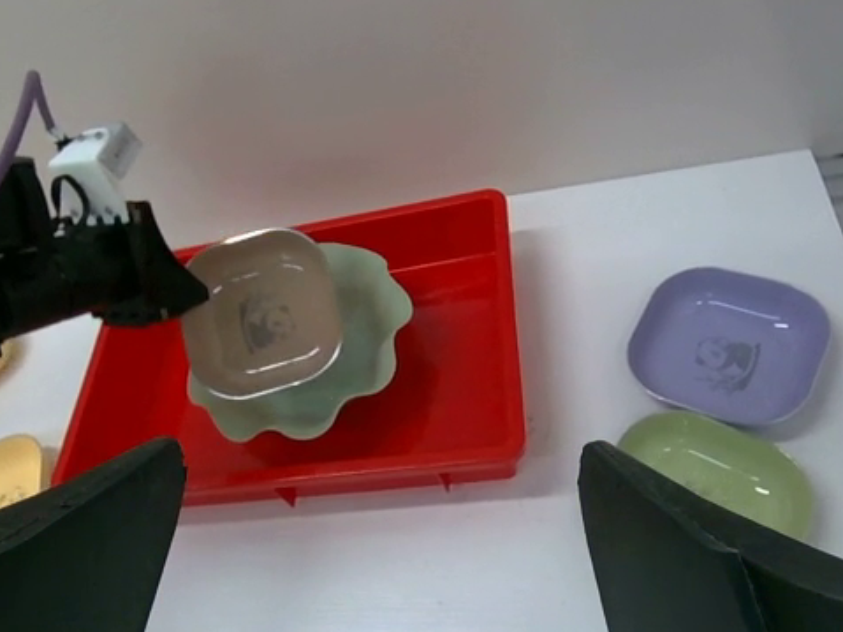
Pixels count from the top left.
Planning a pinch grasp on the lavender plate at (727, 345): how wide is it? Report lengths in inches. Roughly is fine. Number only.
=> 6
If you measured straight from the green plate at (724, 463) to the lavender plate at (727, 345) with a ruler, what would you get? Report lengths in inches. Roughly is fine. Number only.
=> 5
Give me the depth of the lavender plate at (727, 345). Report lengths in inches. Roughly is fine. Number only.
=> 23
